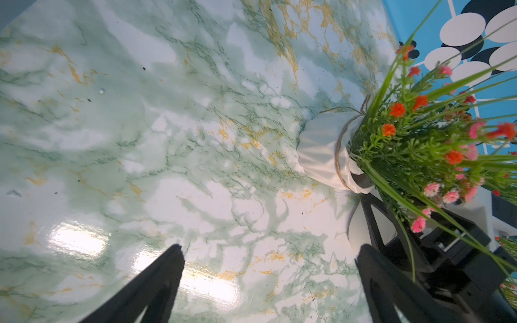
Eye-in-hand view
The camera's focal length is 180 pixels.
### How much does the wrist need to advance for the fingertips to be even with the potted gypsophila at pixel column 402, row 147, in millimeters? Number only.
67

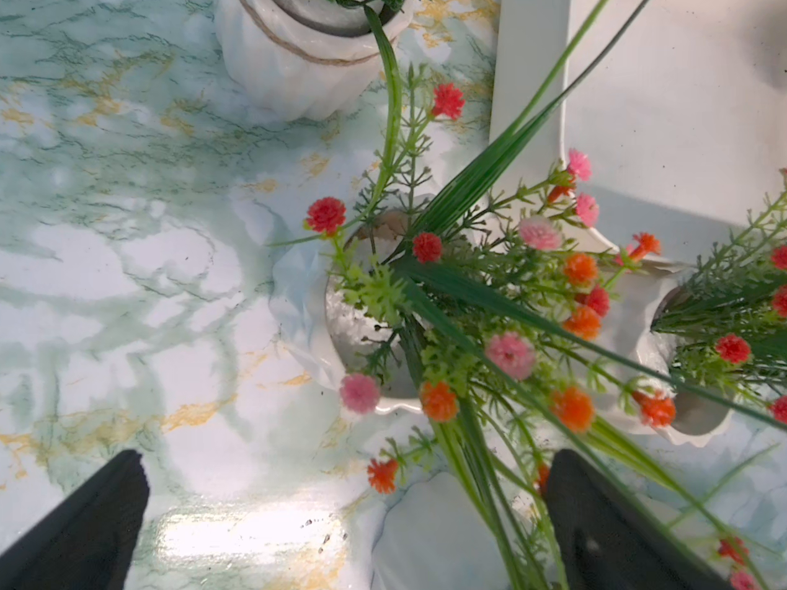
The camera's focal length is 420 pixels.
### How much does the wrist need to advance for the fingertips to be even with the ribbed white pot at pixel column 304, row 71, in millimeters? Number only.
132

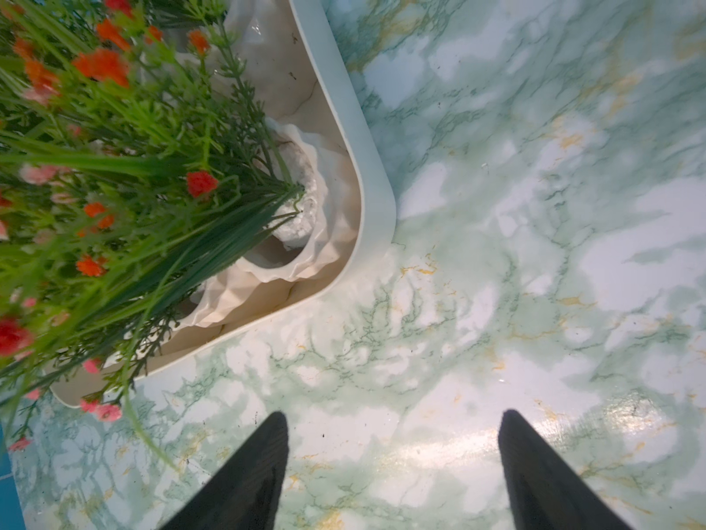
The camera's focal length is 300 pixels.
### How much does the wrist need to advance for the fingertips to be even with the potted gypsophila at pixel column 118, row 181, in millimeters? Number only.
44

